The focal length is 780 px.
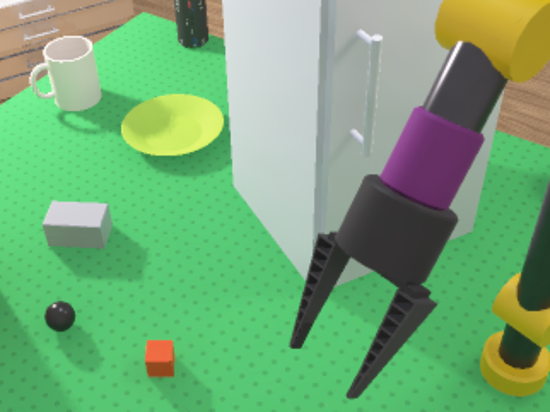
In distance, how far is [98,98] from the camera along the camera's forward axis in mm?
1387

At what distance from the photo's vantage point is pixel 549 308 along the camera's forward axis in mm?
850

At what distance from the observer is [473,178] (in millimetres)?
1057

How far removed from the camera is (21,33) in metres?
2.462

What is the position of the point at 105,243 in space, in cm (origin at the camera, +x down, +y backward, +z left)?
(5.4, -111.6, 24.8)

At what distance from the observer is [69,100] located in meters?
1.355

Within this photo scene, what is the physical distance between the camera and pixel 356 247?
56.1cm

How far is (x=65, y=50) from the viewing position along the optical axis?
137.8 centimetres

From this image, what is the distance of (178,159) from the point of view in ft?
4.153

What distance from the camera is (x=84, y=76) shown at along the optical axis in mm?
1335
